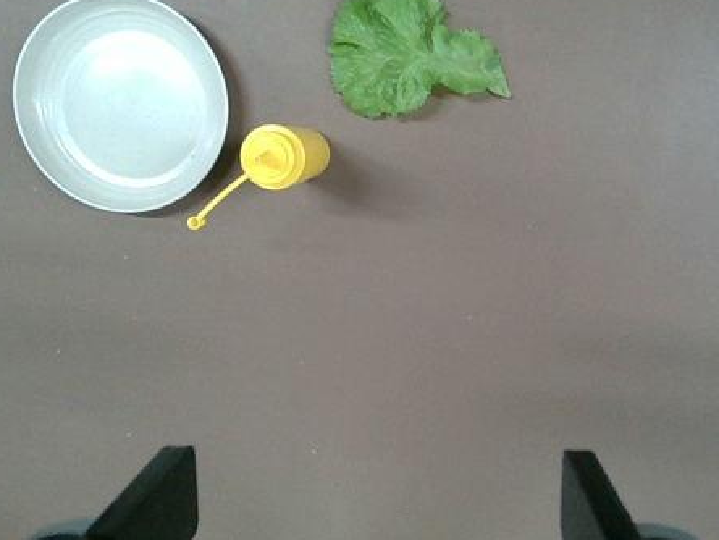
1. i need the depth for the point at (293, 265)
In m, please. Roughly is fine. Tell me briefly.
In camera coordinates, the point at (293, 265) has a depth of 0.62 m.
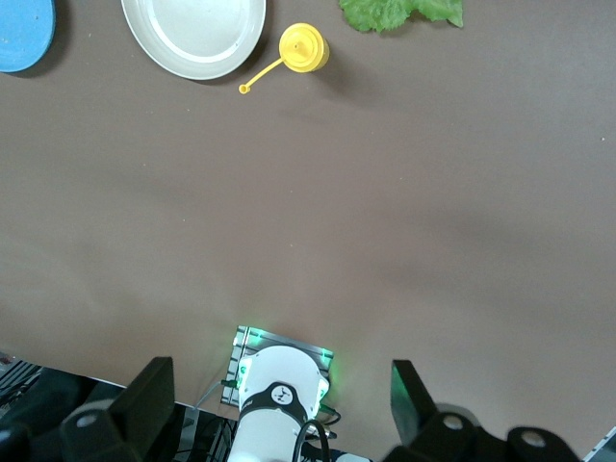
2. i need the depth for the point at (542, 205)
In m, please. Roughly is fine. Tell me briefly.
In camera coordinates, the point at (542, 205) has a depth of 0.57 m.
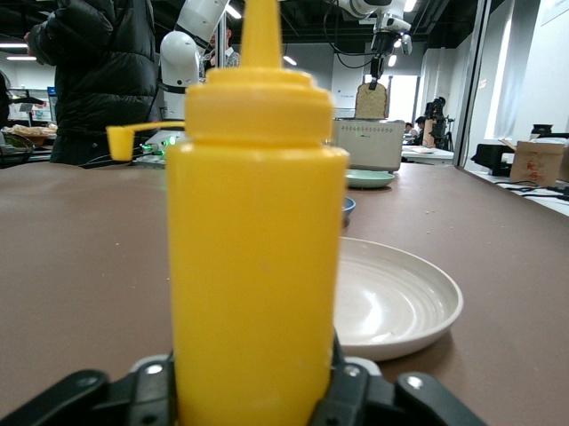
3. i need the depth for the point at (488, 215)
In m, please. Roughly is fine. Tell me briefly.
In camera coordinates, the point at (488, 215) has a depth of 0.64 m.
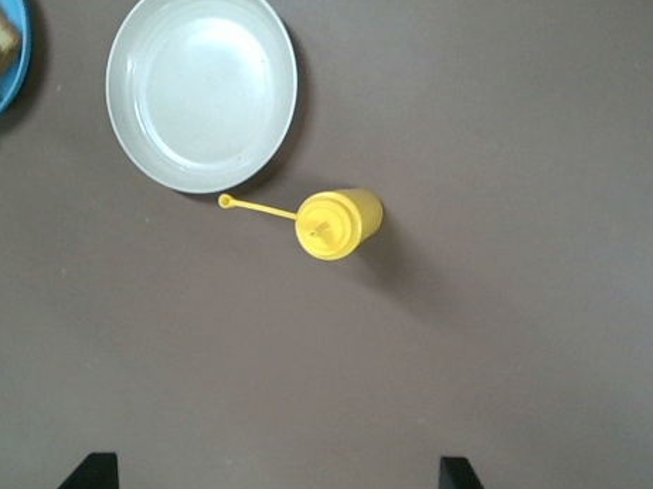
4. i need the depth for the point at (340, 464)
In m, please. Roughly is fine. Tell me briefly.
In camera coordinates, the point at (340, 464) has a depth of 0.54 m.
